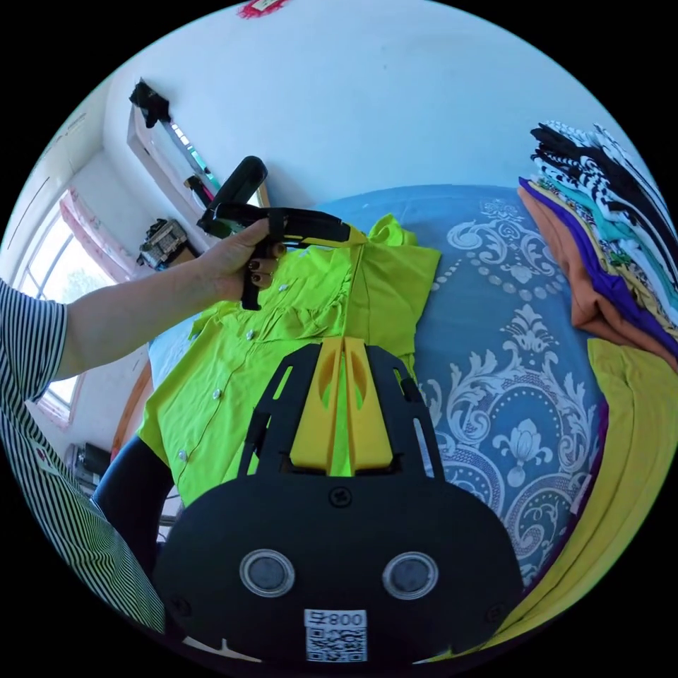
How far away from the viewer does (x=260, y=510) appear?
4.0cm

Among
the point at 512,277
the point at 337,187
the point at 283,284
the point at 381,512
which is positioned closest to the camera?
the point at 381,512

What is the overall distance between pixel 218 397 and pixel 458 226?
2.764 ft

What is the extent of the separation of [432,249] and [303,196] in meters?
1.138

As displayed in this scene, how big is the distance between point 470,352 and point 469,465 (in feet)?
0.571

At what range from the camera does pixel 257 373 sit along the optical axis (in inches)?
18.21

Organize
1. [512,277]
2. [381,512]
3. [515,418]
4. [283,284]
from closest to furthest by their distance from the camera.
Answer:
[381,512]
[515,418]
[512,277]
[283,284]

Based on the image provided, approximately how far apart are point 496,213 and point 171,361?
1.501 meters

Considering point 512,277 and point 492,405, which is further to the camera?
point 512,277

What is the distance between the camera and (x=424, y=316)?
36.3cm

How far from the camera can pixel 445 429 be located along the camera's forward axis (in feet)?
0.815

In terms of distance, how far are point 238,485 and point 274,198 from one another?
171.0 centimetres

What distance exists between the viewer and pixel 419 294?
1.229 feet

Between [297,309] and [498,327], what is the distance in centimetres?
46.9

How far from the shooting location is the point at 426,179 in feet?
2.251

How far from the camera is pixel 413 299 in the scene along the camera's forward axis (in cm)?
36.8

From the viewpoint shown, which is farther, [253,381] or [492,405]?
[253,381]

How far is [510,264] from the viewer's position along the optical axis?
337 millimetres

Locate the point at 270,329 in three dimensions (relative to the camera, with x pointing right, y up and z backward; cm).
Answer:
(-19.5, 4.6, -52.3)

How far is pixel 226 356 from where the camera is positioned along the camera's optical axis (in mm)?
573

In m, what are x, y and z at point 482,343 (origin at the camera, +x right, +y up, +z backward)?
(0.236, 0.005, -0.286)

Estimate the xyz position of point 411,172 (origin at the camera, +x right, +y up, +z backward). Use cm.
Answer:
(32.7, 81.9, -69.6)

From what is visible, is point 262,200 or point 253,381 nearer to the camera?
point 253,381
